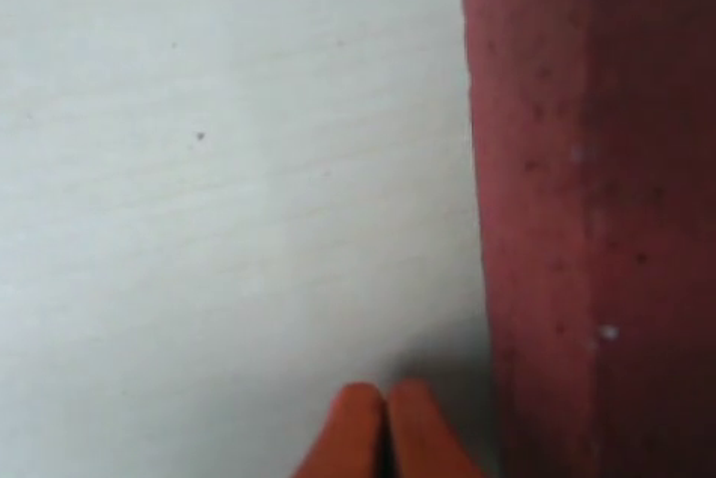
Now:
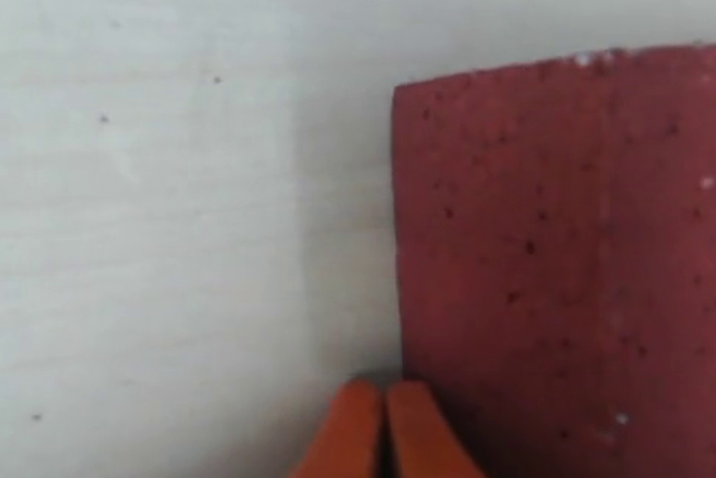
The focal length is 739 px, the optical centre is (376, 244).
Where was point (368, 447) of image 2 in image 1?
on the gripper
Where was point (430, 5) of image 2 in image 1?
out of view
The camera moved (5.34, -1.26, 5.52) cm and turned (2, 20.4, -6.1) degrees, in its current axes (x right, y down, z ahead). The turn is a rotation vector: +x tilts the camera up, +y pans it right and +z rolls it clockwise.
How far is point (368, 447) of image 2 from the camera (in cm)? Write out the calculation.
Same point in image 1: it moves with the camera, so can't triangulate
Estimated depth ≈ 9.3 cm
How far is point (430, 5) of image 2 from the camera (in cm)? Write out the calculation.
Same point in image 1: out of view, so can't triangulate
Estimated depth ≈ 12.3 cm
